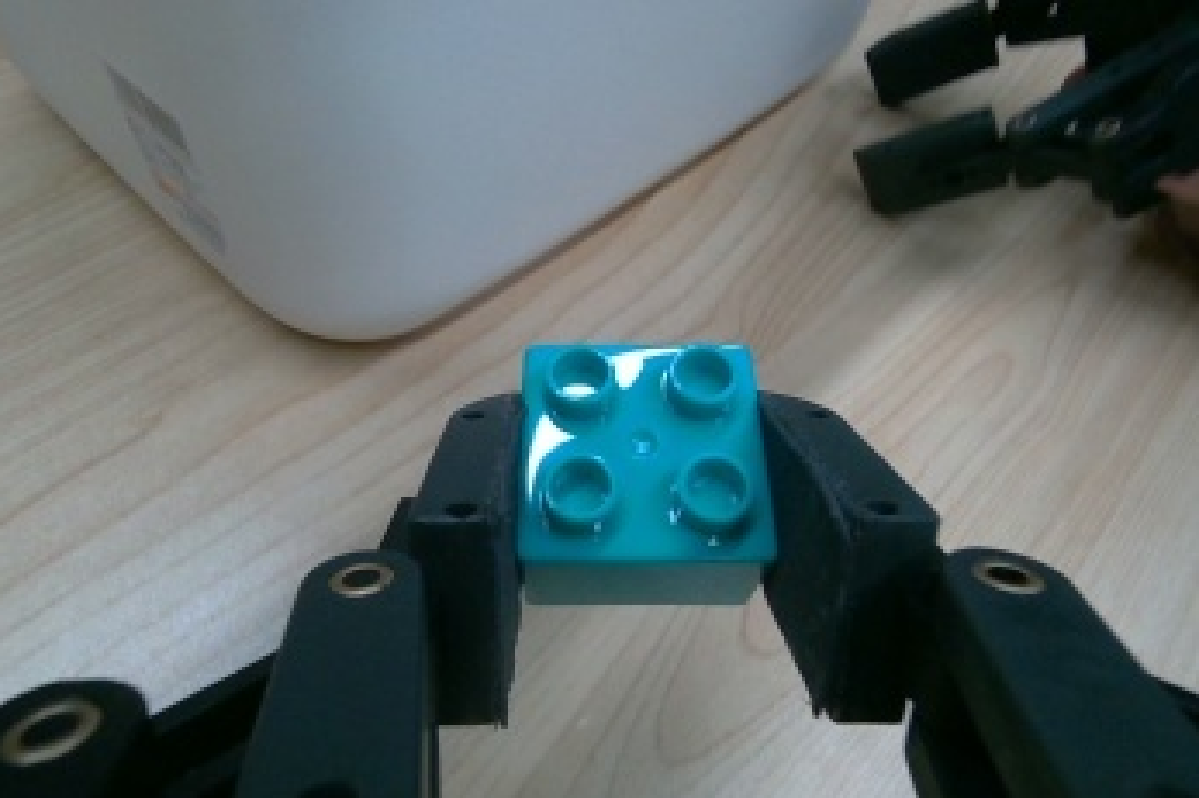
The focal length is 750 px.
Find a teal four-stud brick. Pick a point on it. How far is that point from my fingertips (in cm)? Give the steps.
Where the fingertips would meet: pixel (627, 465), depth: about 11.4 cm
Teal four-stud brick: pixel (644, 468), depth: about 9.6 cm
Forward = object depth - fingertip depth = 9.6 - 11.4 = -1.8 cm
Right of the fingertips: about 0.1 cm
Down from the fingertips: about -0.1 cm
Distance = sqrt(forward^2 + right^2 + down^2) = sqrt((-1.8)^2 + 0.1^2 + (-0.1)^2) = 1.8 cm
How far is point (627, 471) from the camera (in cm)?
9.6
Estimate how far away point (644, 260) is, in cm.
21.8
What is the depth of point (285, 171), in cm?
13.2
